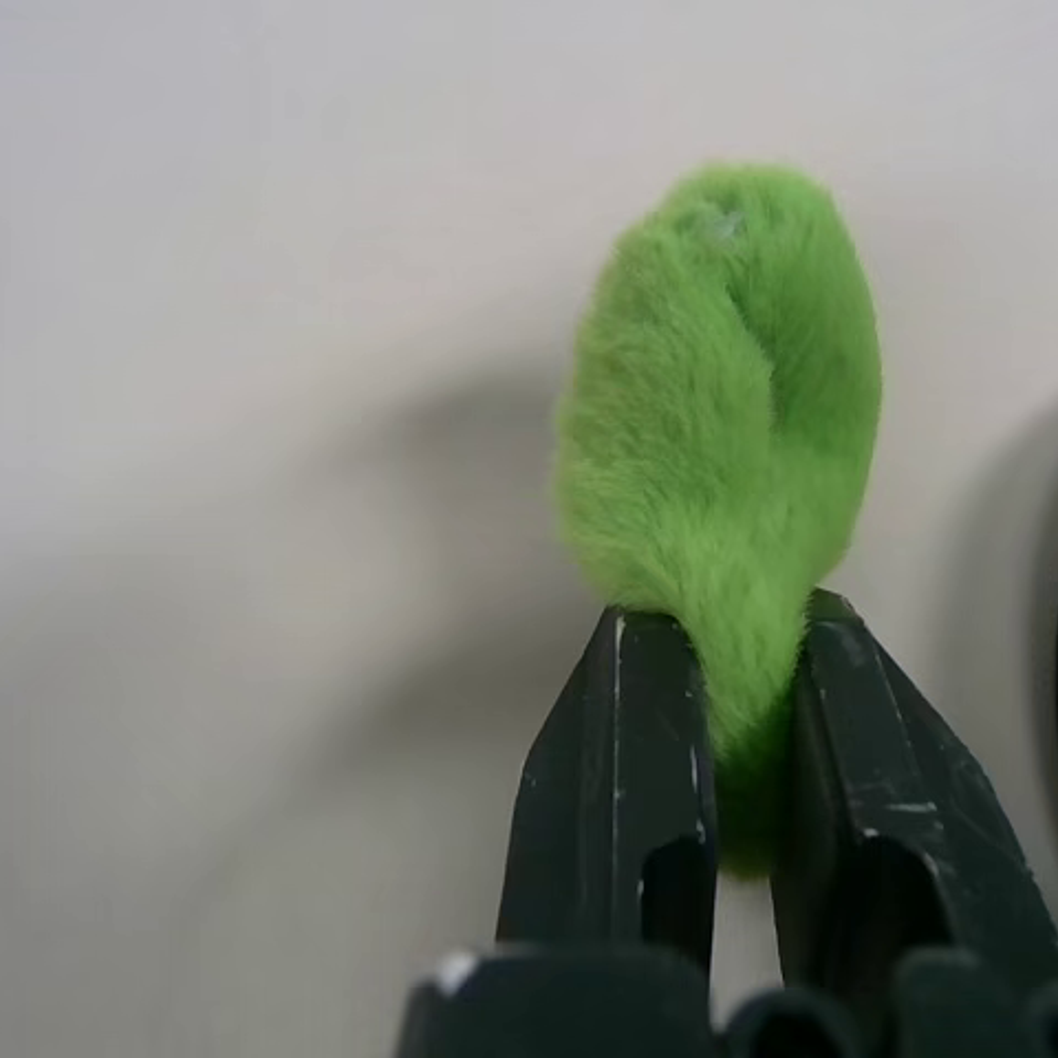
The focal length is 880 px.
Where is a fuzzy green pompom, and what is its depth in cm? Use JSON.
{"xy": [719, 413], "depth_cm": 8.0}
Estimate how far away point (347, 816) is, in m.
0.106
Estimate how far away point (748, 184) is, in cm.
8.1
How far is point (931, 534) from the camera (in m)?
0.128
